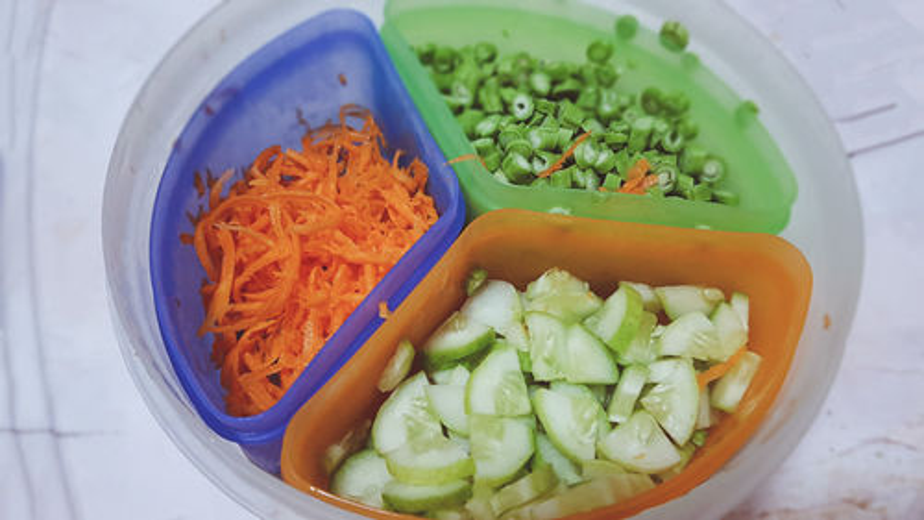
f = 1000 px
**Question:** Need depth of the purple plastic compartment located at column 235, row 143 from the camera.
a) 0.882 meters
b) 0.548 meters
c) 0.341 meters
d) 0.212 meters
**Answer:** c) 0.341 meters

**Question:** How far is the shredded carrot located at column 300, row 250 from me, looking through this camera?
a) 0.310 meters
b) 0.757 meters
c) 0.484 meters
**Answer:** a) 0.310 meters

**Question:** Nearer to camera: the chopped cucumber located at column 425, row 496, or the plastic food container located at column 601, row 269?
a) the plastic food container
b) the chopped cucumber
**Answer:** b) the chopped cucumber

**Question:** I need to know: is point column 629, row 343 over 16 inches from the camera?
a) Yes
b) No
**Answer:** b) No

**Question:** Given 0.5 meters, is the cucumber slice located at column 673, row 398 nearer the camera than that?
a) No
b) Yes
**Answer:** b) Yes

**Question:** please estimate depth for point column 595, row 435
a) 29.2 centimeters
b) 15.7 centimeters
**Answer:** a) 29.2 centimeters

